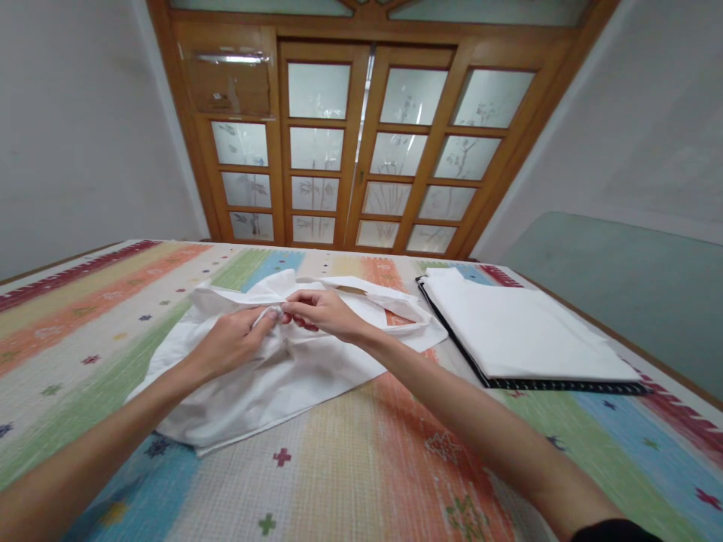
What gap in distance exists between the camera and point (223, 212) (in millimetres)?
2037

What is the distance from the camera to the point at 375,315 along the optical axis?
54.2cm

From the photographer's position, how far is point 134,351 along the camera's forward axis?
1.160 ft

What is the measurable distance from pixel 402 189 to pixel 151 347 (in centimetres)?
215.8

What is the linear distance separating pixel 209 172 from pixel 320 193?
3.067ft

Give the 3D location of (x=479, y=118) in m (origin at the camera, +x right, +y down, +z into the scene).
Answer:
(0.771, -1.355, 1.705)

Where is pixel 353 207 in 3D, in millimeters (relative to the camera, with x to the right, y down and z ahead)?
(-82, -764, 2148)

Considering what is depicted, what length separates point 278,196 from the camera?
1.97 m

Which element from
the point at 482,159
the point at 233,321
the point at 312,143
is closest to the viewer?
the point at 233,321

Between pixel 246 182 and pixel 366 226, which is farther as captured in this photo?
pixel 366 226

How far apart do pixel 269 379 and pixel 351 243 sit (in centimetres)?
217.9

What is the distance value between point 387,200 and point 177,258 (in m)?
1.83

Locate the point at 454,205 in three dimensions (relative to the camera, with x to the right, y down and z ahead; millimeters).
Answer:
(795, -760, 2204)

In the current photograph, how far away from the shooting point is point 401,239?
240.6 cm

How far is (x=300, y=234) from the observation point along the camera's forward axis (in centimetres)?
230.6

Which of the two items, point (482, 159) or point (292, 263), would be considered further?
point (482, 159)

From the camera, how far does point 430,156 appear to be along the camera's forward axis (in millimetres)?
1894

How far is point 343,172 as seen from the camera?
6.242ft

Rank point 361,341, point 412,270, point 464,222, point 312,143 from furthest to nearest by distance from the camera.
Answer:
point 464,222 → point 312,143 → point 412,270 → point 361,341

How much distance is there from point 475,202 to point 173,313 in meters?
2.38

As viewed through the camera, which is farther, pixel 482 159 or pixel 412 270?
pixel 482 159

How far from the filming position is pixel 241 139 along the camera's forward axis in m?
1.67

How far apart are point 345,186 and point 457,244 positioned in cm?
134.4
